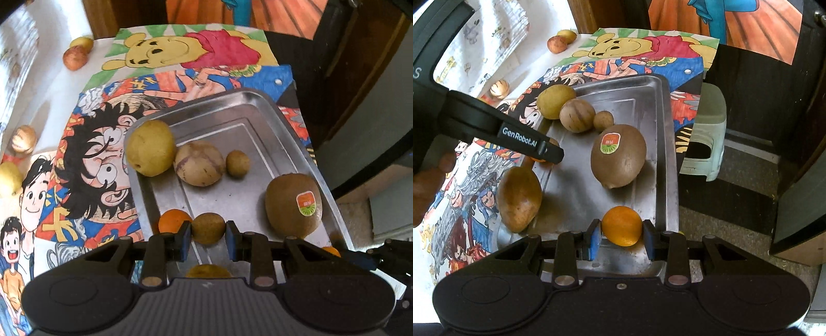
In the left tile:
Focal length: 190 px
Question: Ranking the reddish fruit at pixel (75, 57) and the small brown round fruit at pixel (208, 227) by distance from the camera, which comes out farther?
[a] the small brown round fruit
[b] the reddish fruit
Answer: [b] the reddish fruit

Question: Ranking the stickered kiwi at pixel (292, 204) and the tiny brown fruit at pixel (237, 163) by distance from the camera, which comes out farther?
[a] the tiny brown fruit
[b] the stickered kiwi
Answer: [a] the tiny brown fruit

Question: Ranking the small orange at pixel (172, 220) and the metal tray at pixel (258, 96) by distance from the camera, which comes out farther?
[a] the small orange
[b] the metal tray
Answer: [b] the metal tray

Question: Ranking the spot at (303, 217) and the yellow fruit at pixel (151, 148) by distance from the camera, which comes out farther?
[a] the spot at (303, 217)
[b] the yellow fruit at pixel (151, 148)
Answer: [b] the yellow fruit at pixel (151, 148)

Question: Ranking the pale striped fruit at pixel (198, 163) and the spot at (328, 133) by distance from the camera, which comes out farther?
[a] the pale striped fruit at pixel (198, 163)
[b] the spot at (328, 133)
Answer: [b] the spot at (328, 133)

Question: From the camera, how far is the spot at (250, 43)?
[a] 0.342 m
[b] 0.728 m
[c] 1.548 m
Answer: [a] 0.342 m

